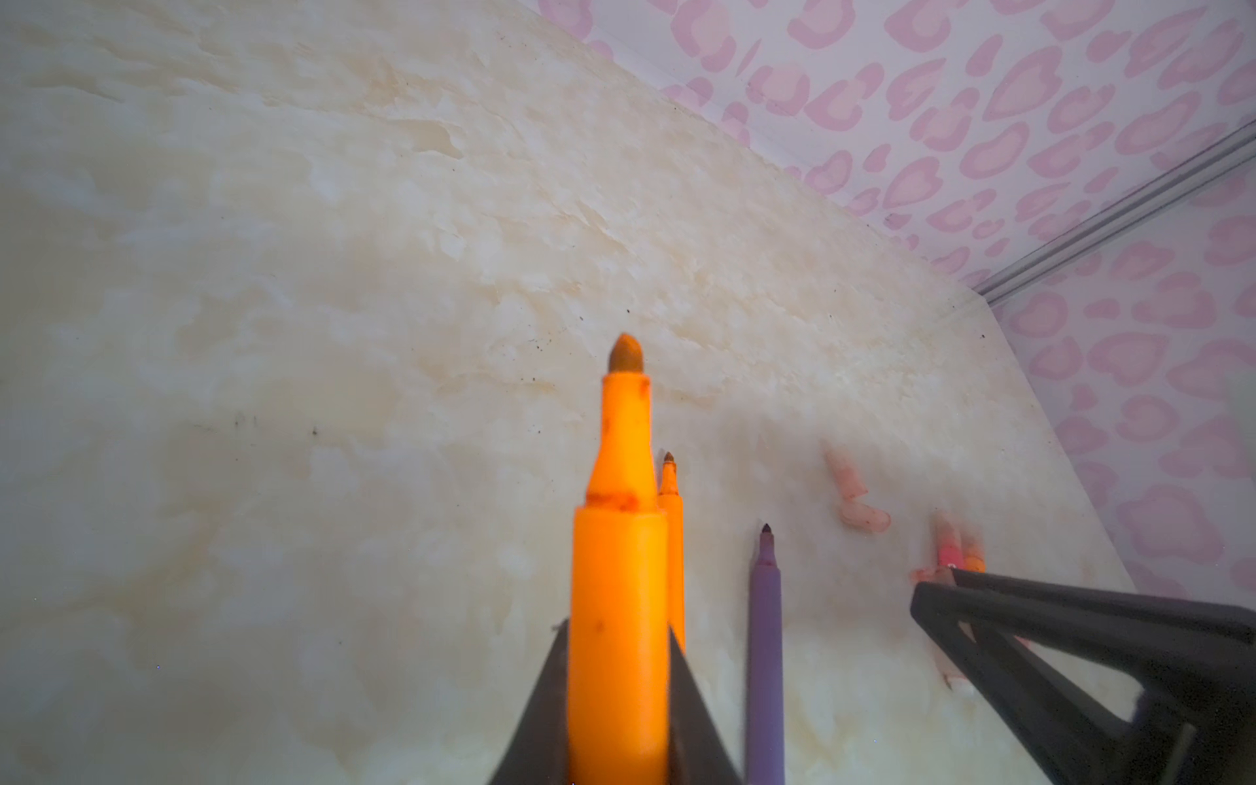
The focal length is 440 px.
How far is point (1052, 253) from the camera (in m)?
0.683
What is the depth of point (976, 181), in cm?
59.9
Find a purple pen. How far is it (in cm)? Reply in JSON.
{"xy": [765, 680], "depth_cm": 21.7}
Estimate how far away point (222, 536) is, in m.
0.150
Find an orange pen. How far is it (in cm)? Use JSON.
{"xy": [617, 655], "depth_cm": 6.3}
